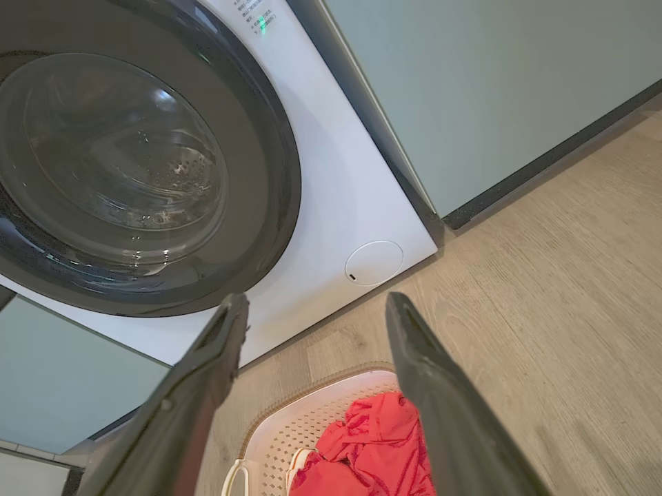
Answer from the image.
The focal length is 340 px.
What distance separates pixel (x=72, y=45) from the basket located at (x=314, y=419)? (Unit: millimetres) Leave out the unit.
576
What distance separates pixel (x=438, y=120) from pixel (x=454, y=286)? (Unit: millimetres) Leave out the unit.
292
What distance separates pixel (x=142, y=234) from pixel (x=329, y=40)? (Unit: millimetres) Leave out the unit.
402
